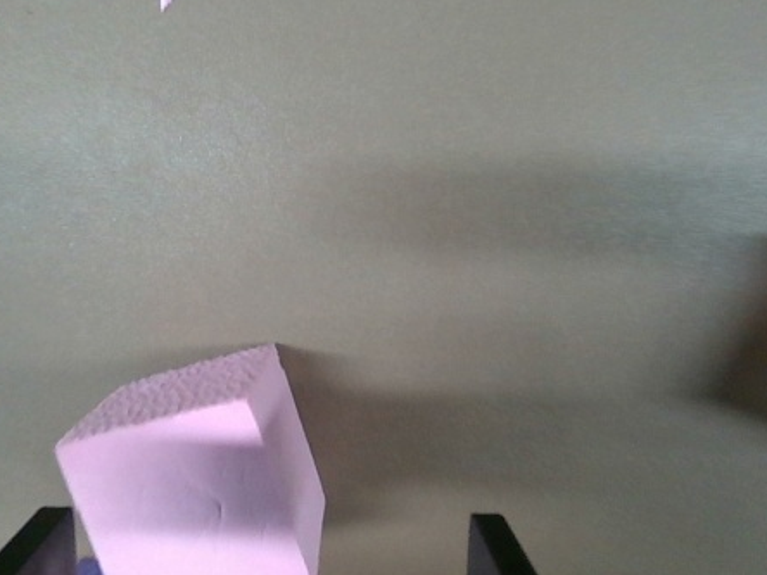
side-to-side offset of the tilted pink cube at pixel (199, 487) from fingertips
(Unit: inches)
Answer:
0.9 left
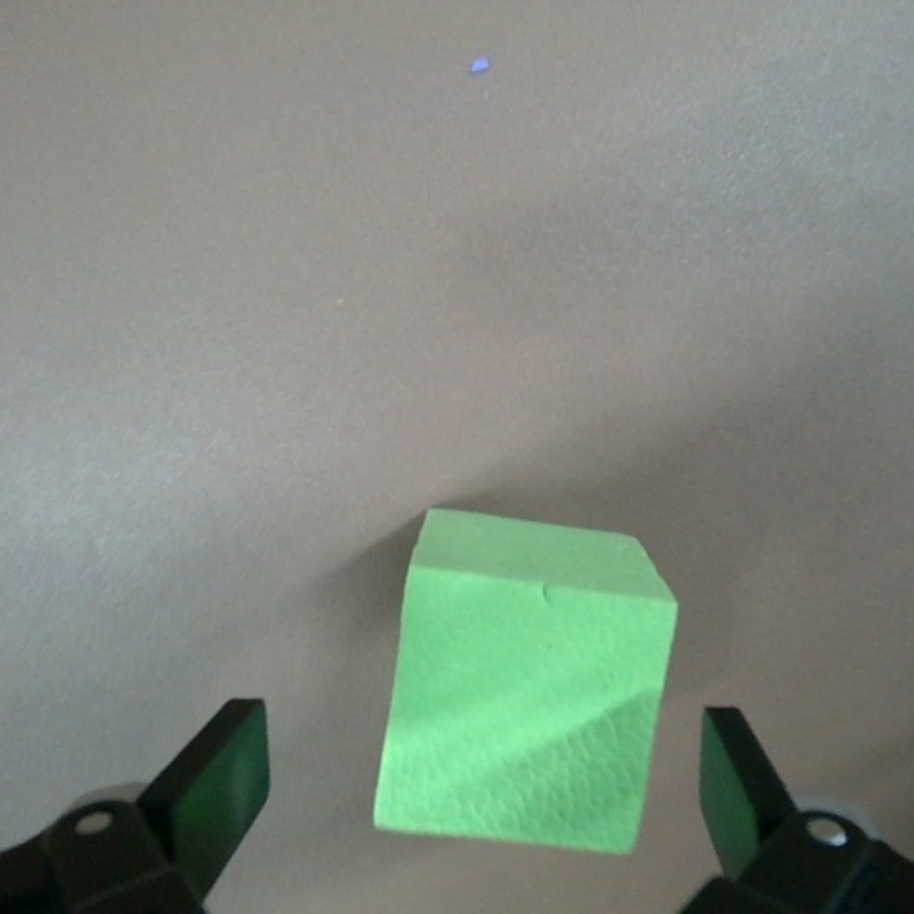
side-to-side offset of the green block at pixel (522, 675) from fingertips
(Unit: inches)
Answer:
0.3 right
